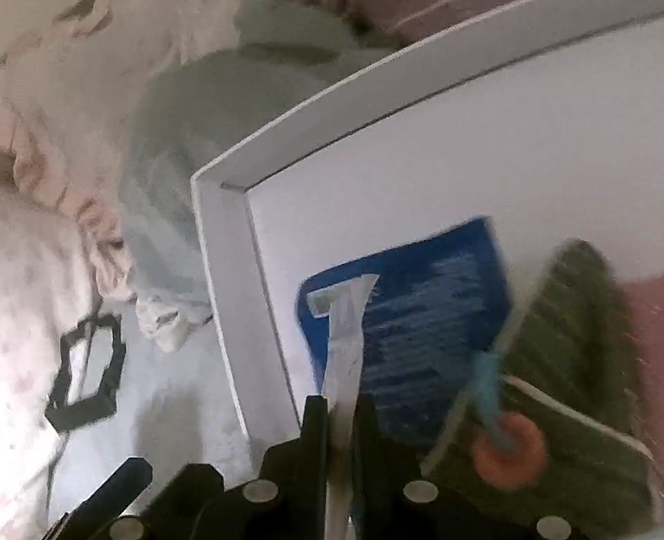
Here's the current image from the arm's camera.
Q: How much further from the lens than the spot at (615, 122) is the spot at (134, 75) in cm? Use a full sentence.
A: The depth offset of the spot at (134, 75) relative to the spot at (615, 122) is 50.7 cm.
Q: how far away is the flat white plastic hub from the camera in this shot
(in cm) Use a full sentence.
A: I don't see the flat white plastic hub anywhere in the frame.
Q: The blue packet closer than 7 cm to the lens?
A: no
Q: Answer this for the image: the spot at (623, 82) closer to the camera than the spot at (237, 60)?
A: yes
